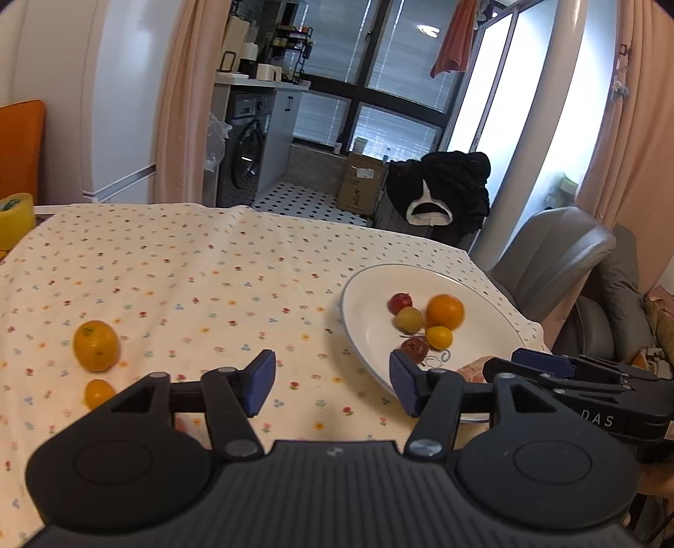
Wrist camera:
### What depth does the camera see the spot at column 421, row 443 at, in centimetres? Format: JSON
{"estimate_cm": 6.1}

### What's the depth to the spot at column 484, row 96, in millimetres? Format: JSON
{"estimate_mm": 1594}

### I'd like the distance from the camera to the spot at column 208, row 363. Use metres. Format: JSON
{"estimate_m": 0.230}

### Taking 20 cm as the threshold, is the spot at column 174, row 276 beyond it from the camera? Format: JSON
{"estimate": true}

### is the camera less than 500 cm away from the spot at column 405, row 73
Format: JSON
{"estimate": true}

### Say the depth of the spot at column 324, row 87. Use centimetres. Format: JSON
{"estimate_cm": 236.0}

